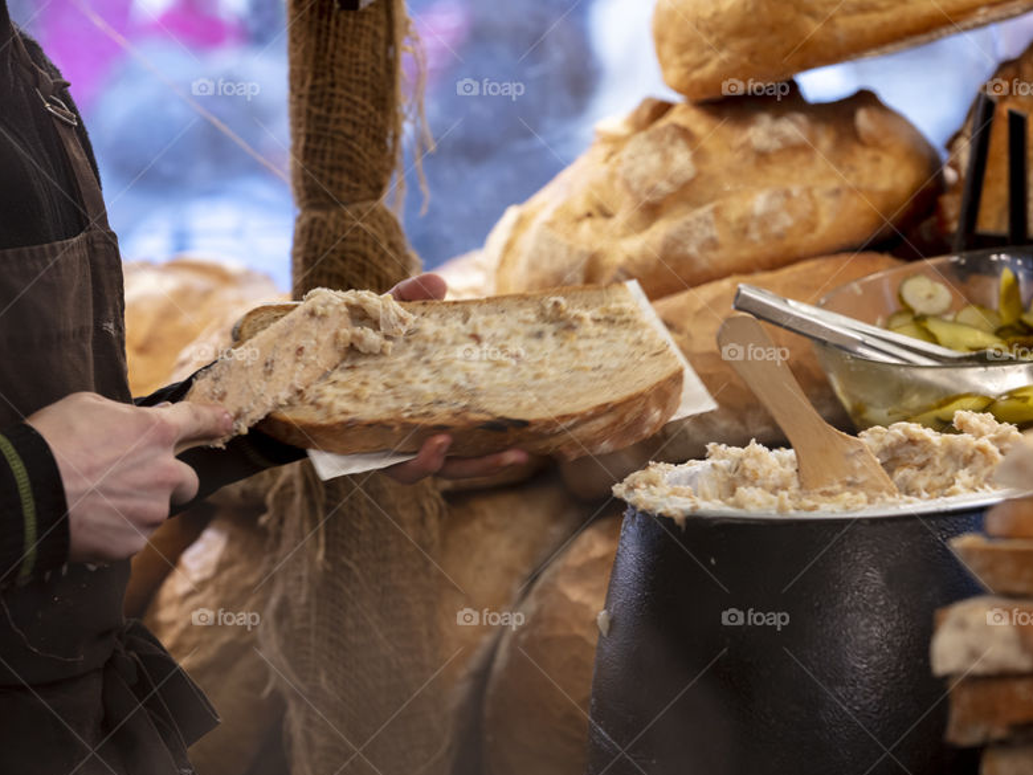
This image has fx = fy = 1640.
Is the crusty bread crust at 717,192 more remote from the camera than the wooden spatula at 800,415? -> yes
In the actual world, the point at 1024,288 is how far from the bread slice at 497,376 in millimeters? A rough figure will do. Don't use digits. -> four hundred sixty-two millimetres
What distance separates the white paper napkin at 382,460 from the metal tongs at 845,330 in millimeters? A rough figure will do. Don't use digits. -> three hundred fifty-six millimetres
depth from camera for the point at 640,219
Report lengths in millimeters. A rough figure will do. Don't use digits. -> one thousand four hundred seventy millimetres
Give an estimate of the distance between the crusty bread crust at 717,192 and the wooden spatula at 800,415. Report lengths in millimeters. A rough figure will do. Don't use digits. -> five hundred seventy-eight millimetres
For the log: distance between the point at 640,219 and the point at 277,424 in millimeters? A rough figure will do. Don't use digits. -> five hundred seventy-eight millimetres
